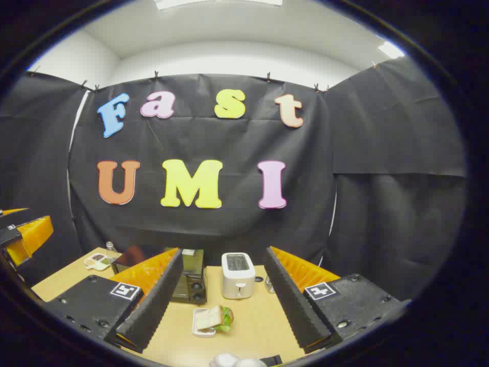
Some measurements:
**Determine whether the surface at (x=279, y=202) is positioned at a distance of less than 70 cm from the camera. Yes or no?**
no

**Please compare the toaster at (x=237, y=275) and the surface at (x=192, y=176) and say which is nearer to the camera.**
toaster at (x=237, y=275)

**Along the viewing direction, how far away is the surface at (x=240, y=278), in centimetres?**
50.2

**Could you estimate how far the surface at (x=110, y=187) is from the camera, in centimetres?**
73.5

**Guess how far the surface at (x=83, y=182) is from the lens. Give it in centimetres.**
65.4

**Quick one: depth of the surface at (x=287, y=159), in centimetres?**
93.2

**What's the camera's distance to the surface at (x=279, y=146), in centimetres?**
94.6

